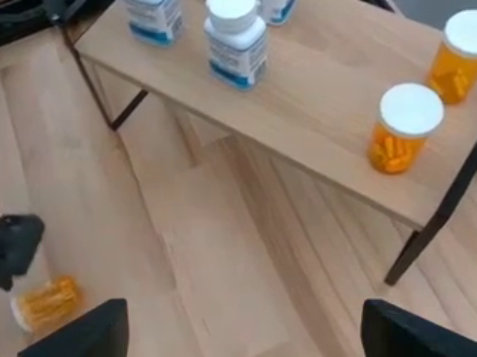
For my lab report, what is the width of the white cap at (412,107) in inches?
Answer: 1.7
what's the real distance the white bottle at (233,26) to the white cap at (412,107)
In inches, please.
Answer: 6.1
